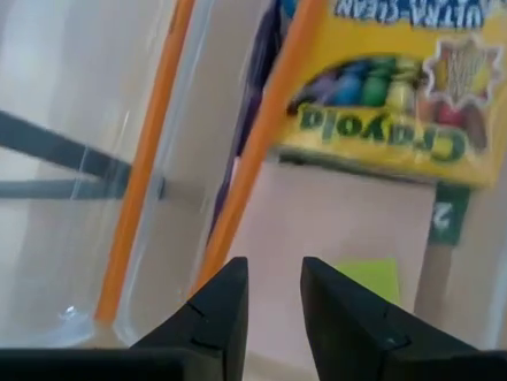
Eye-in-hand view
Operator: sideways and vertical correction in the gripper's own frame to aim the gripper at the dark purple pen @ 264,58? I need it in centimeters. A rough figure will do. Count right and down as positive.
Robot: 1, -6
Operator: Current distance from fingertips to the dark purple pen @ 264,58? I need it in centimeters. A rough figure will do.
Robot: 12
